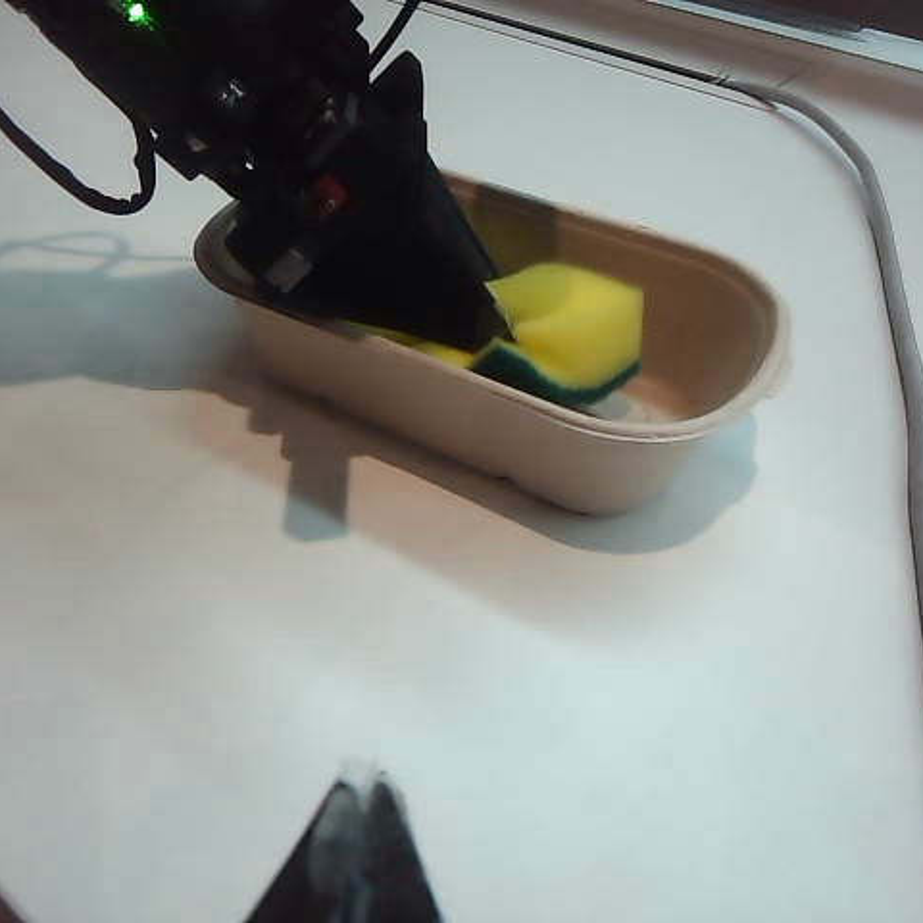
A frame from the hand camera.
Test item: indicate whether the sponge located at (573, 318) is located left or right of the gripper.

Right.

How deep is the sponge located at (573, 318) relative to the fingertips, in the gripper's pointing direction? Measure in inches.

8.0 in.

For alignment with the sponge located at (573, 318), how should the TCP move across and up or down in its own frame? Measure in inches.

Right 1.9 in / down 1.1 in.

